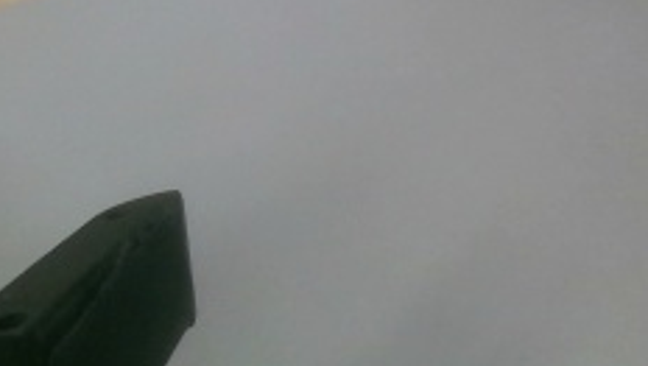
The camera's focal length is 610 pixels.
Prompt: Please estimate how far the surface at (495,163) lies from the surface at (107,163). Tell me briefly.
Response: About 164 mm, straight-line.

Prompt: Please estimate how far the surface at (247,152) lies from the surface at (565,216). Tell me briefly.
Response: About 134 mm, straight-line.

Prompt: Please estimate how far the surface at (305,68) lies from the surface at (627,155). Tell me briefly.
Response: About 155 mm, straight-line.

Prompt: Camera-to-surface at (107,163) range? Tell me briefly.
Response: Somewhere near 268 mm.

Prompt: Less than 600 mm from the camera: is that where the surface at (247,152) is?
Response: Yes.

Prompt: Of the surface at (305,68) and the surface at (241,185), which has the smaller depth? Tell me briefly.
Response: The surface at (241,185) sits closer.

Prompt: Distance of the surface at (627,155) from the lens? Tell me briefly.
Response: Its depth is about 244 mm.

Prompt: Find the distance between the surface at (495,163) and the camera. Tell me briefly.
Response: 248 mm or so.

